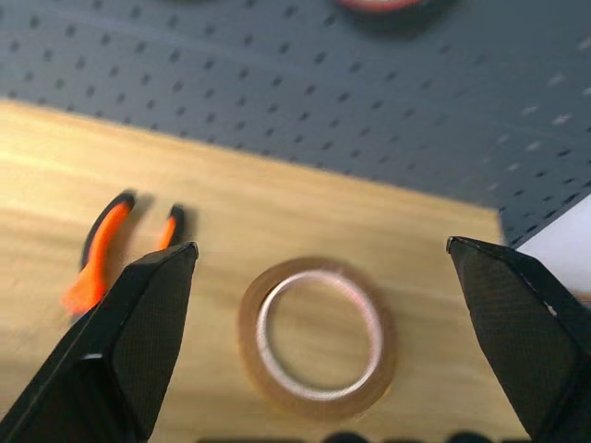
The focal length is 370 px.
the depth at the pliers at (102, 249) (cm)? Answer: 23.4
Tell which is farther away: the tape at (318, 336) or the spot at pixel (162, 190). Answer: spot at pixel (162, 190)
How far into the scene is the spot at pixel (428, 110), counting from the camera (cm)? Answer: 26.1
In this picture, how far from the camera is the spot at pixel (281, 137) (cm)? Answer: 30.4
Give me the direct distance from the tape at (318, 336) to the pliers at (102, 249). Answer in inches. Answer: 6.0
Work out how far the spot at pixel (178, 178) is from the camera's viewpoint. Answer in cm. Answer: 29.5
